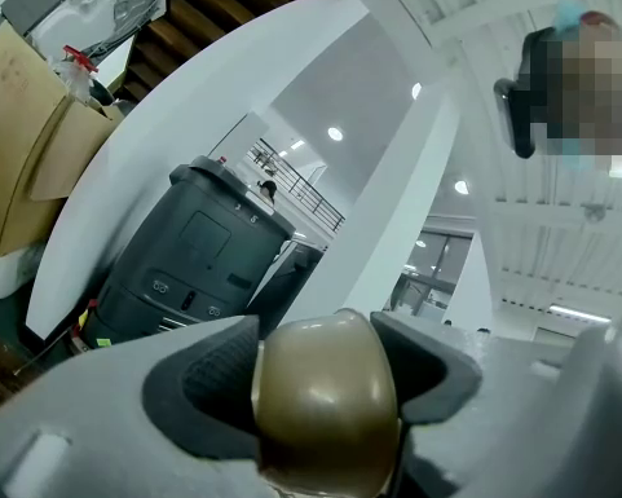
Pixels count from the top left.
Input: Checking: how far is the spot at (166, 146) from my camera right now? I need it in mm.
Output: approximately 604 millimetres
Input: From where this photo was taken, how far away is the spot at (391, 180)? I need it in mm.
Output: approximately 765 millimetres
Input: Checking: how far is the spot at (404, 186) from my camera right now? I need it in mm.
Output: approximately 687 millimetres
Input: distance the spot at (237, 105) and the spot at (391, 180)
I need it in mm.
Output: approximately 1130 millimetres
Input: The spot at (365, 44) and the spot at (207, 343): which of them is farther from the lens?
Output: the spot at (365, 44)
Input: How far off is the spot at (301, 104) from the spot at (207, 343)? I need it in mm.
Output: approximately 5561 millimetres
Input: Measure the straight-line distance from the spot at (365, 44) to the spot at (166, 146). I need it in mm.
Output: approximately 3802 millimetres
